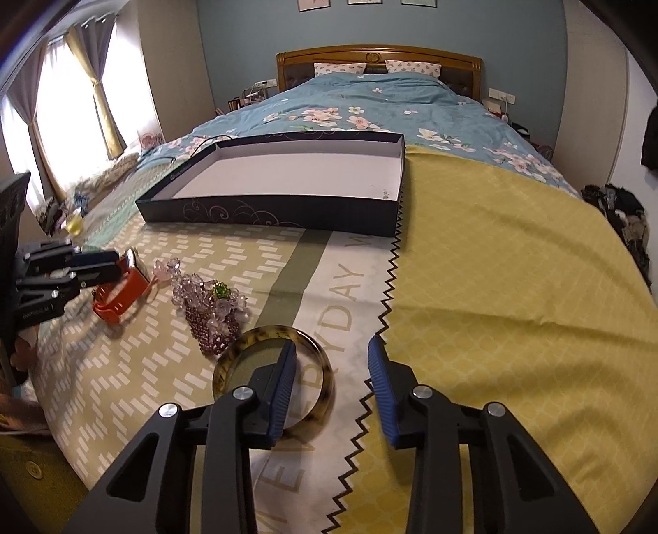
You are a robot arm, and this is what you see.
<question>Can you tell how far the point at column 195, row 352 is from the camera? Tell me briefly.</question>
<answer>Close to 13.4 centimeters.</answer>
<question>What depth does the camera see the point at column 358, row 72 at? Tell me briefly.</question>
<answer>Estimated at 147.1 centimeters.</answer>
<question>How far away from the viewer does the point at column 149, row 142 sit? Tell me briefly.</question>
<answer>Close to 173.3 centimeters.</answer>
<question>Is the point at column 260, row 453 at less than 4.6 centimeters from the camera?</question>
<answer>no</answer>
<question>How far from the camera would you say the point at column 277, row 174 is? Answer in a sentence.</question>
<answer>It's roughly 27.8 centimeters from the lens.</answer>
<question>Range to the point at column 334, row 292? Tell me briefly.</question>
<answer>Close to 15.5 centimeters.</answer>
